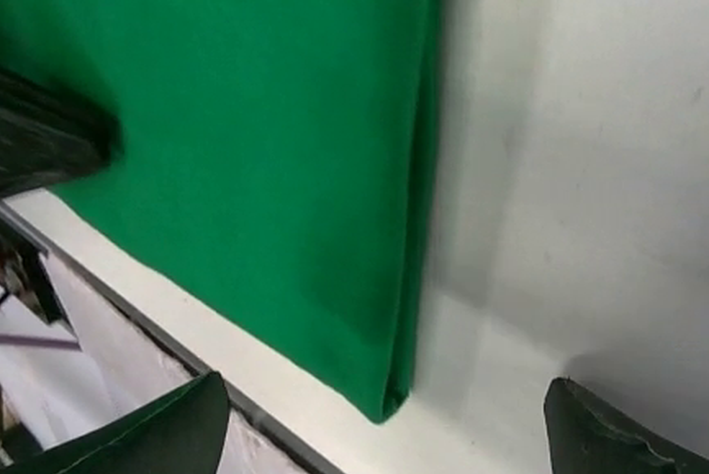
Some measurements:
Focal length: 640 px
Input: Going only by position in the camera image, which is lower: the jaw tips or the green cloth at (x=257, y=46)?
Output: The jaw tips.
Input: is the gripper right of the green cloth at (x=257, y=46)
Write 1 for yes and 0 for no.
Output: 1
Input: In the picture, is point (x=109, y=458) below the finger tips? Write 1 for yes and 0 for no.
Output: 1.
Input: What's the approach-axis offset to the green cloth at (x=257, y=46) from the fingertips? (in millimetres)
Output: Roughly 52 mm.
